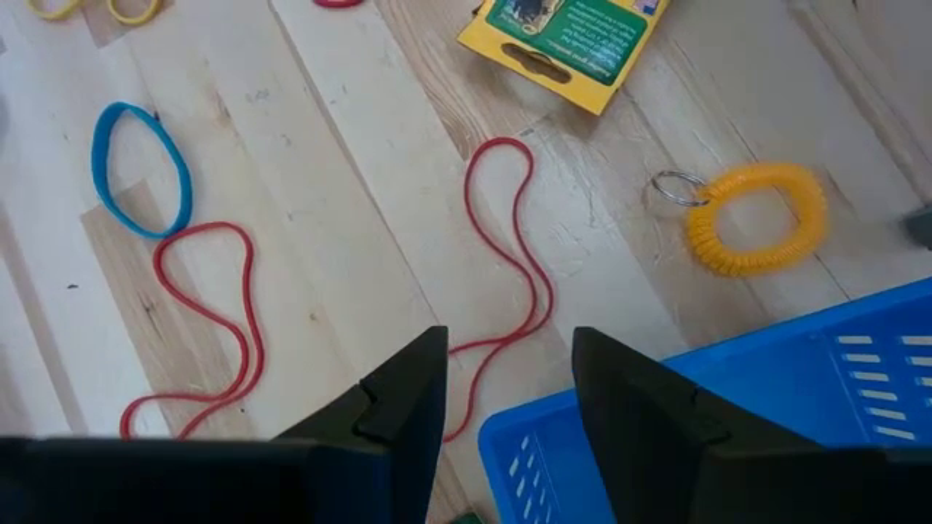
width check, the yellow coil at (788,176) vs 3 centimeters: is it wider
Yes.
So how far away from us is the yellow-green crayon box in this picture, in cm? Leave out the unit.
20.2
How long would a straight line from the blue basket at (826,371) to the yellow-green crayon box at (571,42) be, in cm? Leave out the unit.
17.1
